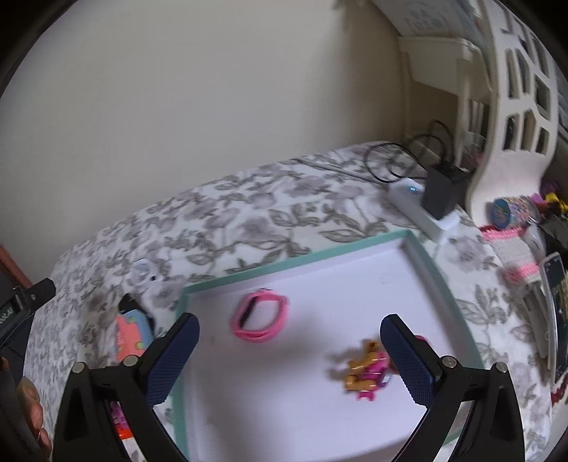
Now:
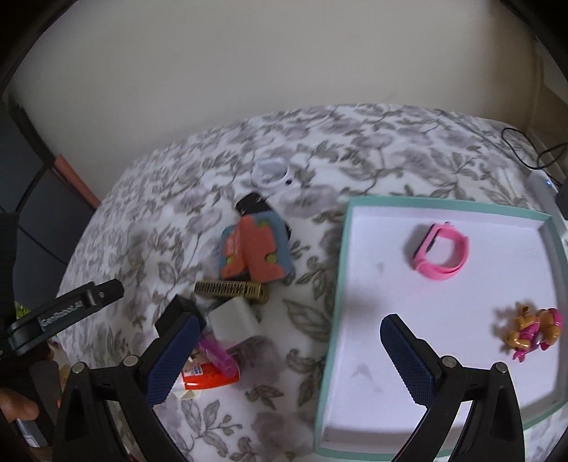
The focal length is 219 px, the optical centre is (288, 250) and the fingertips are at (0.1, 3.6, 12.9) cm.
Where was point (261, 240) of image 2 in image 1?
[131, 333]
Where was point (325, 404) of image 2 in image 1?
[188, 449]
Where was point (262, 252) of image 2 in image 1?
[133, 342]
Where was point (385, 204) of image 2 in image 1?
[211, 286]
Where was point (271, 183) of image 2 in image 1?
[141, 282]
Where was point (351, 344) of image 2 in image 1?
[199, 401]
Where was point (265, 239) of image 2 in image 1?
[133, 332]
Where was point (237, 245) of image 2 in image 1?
[122, 337]
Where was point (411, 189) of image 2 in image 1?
[243, 261]
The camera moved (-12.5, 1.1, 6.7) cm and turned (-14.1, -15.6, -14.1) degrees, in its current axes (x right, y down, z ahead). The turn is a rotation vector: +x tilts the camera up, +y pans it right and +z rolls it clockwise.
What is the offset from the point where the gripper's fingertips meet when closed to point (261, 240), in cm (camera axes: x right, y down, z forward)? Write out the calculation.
Match in image 1: (131, 333)
Lens distortion: too large to triangulate
Estimated depth ≈ 21.3 cm
Right of the camera = (x − centre x) × depth / focal length = (261 − 288) × 21.3 / 219 = -2.6 cm
Down from the camera = (y − centre y) × depth / focal length = (240 − 250) × 21.3 / 219 = -1.0 cm
Offset = (right, down, depth) − fingertips = (-2.6, -1.0, 21.3) − (0.1, 3.6, 12.9) = (-2.7, -4.6, 8.4) cm
Between the fingers? no
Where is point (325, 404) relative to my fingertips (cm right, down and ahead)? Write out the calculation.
Match in image 1: (188, 449)
Lens distortion: too large to triangulate
Estimated depth ≈ 13.2 cm
Right of the camera ≈ 2.8 cm
Down from the camera ≈ 11.5 cm
Offset = (right, down, depth) − fingertips = (2.8, 11.5, 13.2) − (0.1, 3.6, 12.9) = (2.7, 7.9, 0.3) cm
Between the fingers? no
